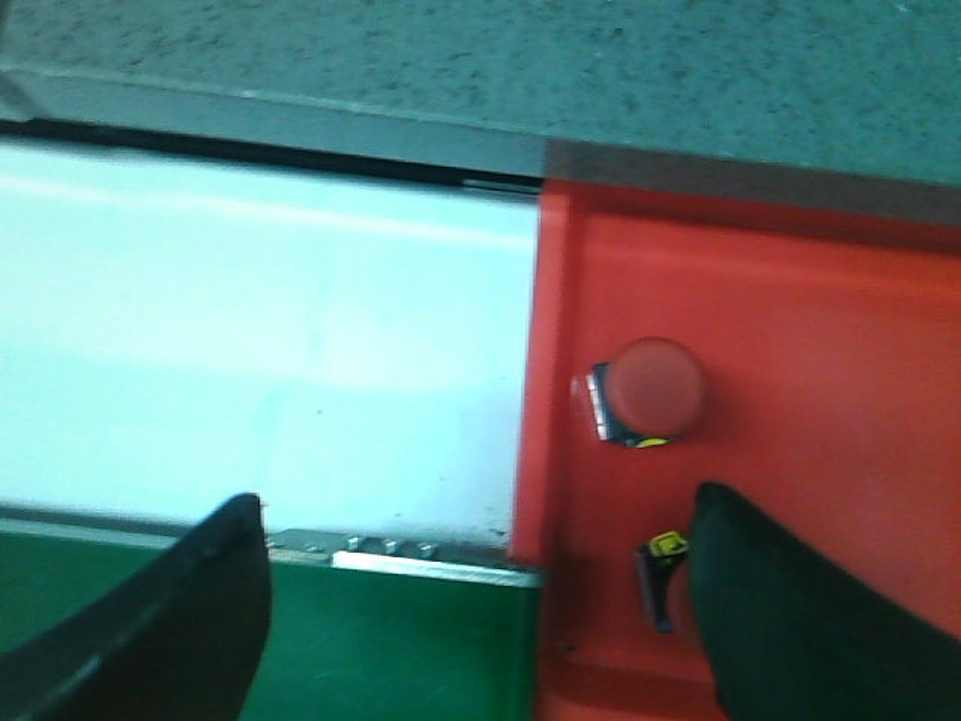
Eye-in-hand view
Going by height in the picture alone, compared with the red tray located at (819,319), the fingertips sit lower.
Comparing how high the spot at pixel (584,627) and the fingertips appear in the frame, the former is lower.
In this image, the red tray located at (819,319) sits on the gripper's right.
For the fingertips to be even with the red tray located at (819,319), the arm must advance 241 millimetres.
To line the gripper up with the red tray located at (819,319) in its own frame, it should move 160 millimetres right and 43 millimetres down.
